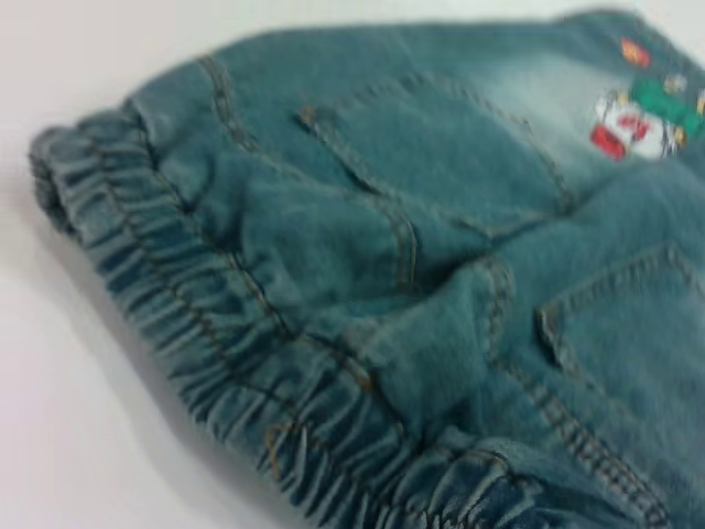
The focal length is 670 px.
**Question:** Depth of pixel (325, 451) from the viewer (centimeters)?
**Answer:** 19.8 centimeters

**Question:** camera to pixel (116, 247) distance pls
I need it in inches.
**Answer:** 8.8 inches

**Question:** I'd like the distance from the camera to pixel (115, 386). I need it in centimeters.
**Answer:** 20.9 centimeters

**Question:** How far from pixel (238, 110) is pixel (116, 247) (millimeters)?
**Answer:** 88 millimeters

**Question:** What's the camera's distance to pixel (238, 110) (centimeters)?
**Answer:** 28.2 centimeters

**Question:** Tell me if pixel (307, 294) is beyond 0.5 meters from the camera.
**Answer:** no

